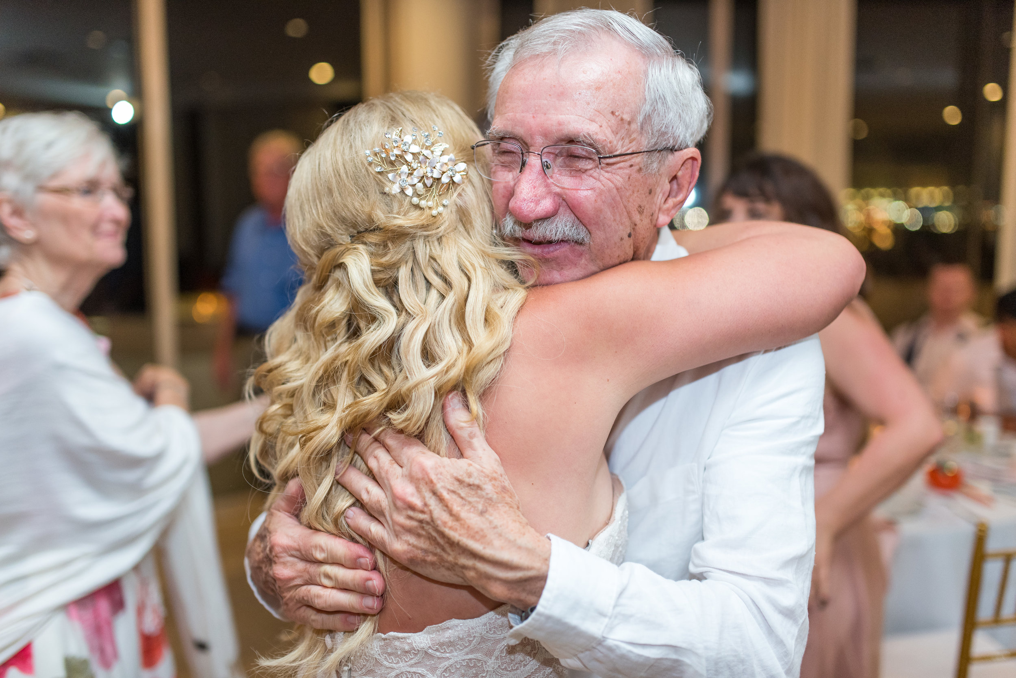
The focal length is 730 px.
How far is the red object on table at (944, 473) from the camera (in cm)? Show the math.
Endpoints: (926, 474), (963, 474)
True size ~ 14.5 cm
Apparent size = 963 - 926 = 37 px
Depth = focal length * true size / apparent size = 730 * 14.5 / 37 = 286.1 cm
